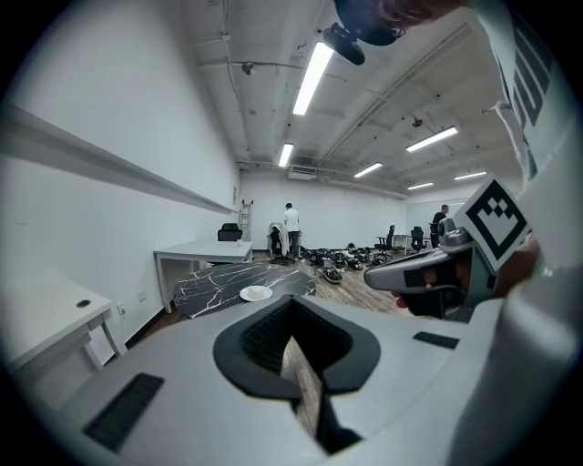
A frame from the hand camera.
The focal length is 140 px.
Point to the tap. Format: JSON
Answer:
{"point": null}
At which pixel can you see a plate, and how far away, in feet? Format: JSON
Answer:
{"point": [255, 294], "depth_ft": 1.9}
